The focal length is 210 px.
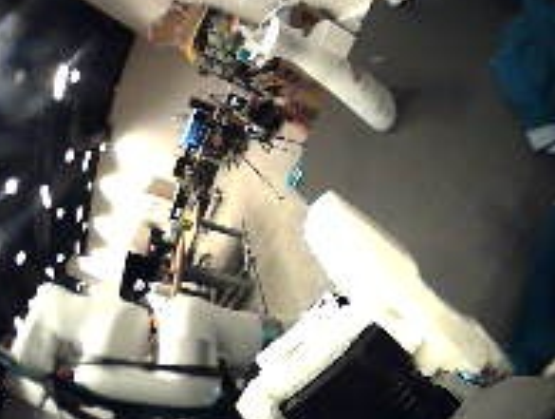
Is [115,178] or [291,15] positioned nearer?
[291,15]

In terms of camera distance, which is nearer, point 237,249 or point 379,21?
point 379,21

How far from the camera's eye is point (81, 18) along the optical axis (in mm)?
1780

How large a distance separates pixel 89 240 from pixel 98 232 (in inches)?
19.60

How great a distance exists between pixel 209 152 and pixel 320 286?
3.644m

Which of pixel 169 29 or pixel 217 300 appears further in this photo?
pixel 217 300

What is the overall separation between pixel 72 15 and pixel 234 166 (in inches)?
170.69

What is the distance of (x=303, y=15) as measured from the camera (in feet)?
3.053

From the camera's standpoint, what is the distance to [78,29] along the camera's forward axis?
6.196 feet

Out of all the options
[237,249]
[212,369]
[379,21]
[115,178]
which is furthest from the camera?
[115,178]

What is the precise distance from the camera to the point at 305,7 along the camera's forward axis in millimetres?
906

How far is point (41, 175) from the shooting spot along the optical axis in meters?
2.539

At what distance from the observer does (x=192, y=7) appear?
1.390 metres

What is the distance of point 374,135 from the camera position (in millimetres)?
395

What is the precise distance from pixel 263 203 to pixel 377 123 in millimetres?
2252

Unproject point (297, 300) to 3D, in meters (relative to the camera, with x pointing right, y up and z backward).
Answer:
(0.159, -0.666, -1.548)

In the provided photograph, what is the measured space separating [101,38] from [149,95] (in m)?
1.952

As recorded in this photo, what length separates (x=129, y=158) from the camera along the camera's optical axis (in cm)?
481.2

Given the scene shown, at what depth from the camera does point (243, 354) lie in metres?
0.306

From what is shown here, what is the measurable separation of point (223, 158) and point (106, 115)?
148.42 inches

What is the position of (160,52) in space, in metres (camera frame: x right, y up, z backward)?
(-2.917, 4.056, -4.084)

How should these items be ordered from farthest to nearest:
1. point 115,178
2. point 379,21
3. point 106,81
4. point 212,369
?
point 115,178, point 106,81, point 379,21, point 212,369

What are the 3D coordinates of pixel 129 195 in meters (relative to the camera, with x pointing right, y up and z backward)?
(-4.124, 0.292, -5.125)
